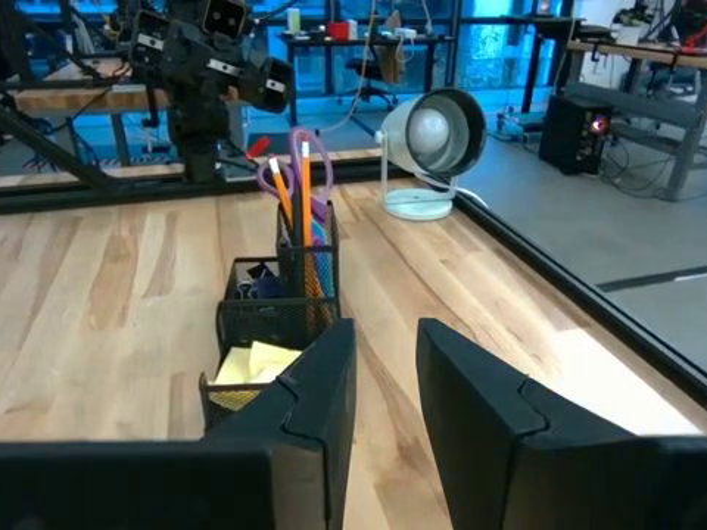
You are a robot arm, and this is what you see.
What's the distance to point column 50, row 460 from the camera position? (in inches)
~1.4 in
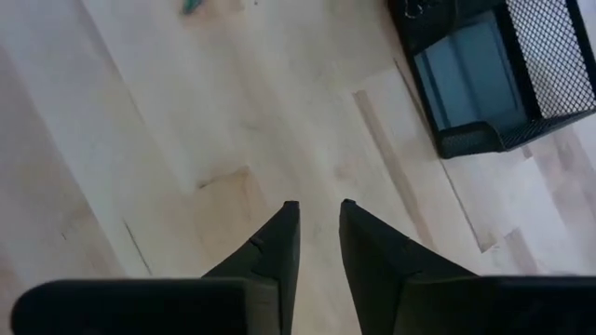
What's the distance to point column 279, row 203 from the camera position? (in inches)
~7.7 in
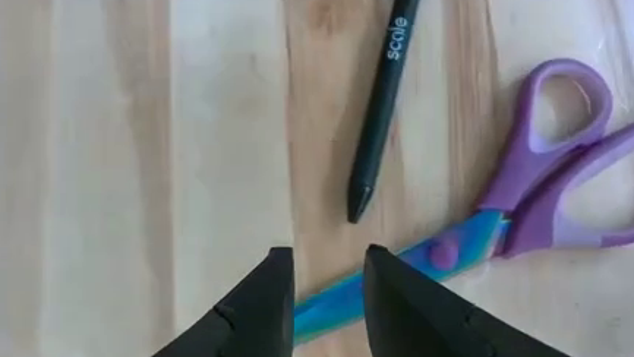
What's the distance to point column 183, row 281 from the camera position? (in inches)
~6.5 in
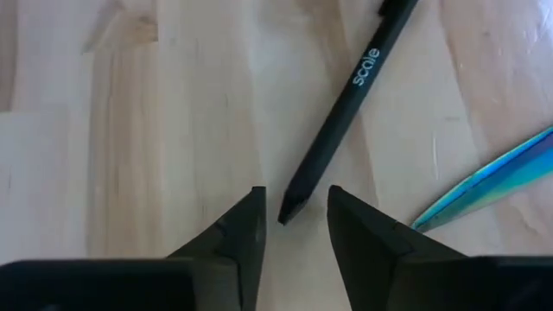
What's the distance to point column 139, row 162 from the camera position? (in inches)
~4.9 in
